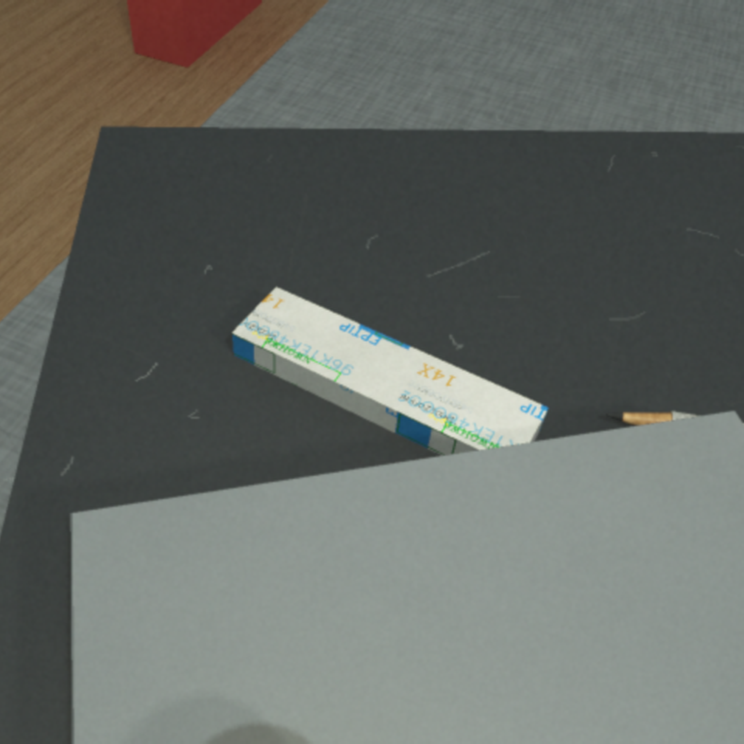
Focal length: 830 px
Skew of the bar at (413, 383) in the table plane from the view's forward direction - 66 degrees
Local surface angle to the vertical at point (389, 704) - 90 degrees
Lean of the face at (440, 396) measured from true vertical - 90 degrees
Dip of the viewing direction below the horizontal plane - 48 degrees
